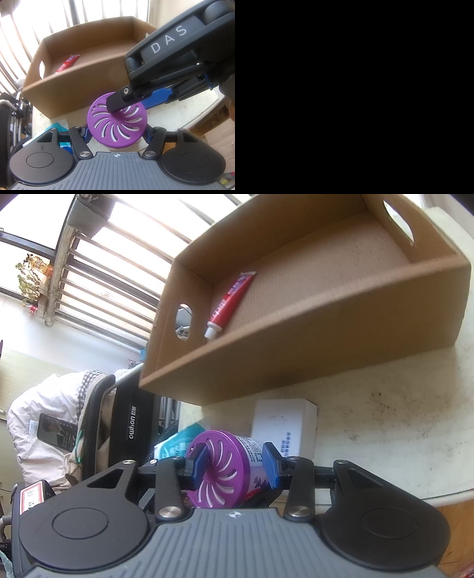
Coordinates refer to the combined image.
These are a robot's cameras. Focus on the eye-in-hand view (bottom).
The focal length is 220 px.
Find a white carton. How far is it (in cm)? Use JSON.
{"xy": [284, 427], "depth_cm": 19.9}
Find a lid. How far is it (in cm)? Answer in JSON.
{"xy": [217, 476], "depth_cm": 12.0}
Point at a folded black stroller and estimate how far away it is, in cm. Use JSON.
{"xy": [130, 427], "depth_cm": 50.6}
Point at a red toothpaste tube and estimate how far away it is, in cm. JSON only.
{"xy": [231, 304], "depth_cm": 34.4}
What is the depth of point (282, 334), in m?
0.154
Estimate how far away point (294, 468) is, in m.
0.085
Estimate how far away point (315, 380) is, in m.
0.226
